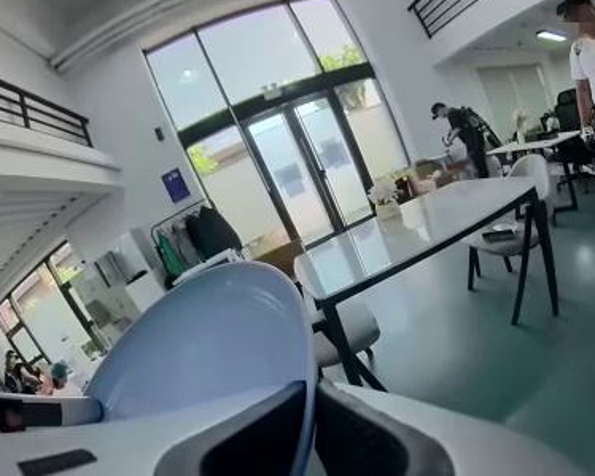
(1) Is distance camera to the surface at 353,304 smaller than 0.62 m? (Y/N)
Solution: N.
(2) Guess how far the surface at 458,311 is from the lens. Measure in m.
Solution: 1.26
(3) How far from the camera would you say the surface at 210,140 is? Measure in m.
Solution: 3.65
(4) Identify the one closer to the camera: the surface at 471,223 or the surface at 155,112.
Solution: surface at 471,223
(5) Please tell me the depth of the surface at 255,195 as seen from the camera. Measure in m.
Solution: 3.82
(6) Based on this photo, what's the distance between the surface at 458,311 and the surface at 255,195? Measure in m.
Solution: 3.26
